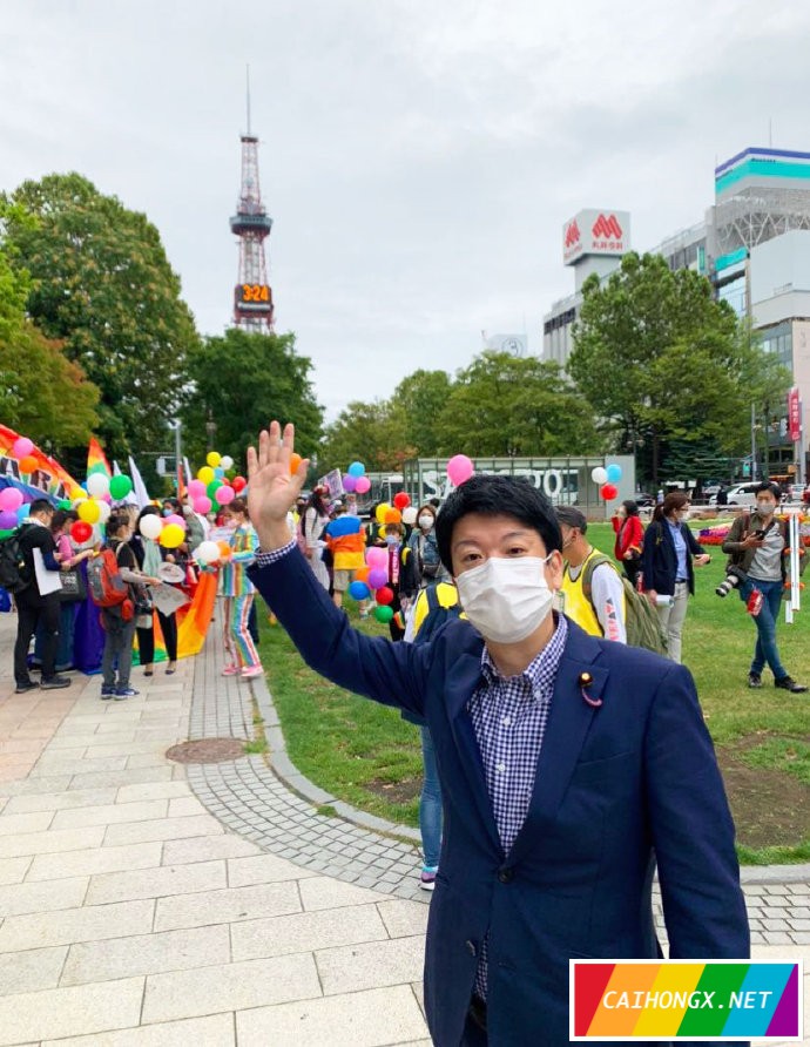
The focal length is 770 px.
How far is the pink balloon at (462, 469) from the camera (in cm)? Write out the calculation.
Edges: (457, 454), (457, 487)
True size ≈ 32.3 cm
Apparent size = 487 - 454 = 33 px
Depth = focal length * true size / apparent size = 770 * 32.3 / 33 = 753.7 cm
